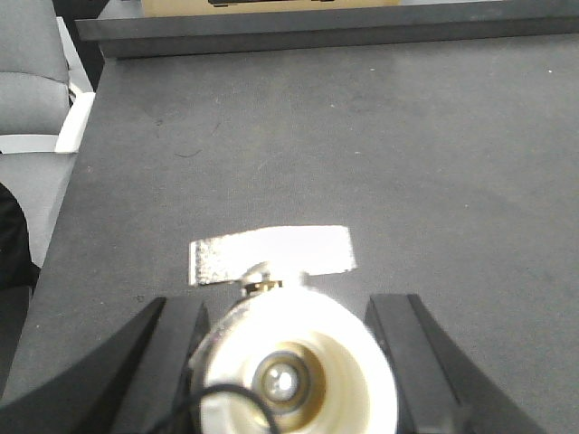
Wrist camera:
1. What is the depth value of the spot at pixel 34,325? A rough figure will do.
49 centimeters.
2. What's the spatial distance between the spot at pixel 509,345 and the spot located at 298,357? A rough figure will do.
45 centimeters.
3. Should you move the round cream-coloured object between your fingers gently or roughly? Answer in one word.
Gently
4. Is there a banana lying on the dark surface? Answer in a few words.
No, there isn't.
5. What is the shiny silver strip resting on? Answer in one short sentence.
The shiny silver strip is on the dark grey surface.
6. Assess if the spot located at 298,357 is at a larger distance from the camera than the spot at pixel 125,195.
No.
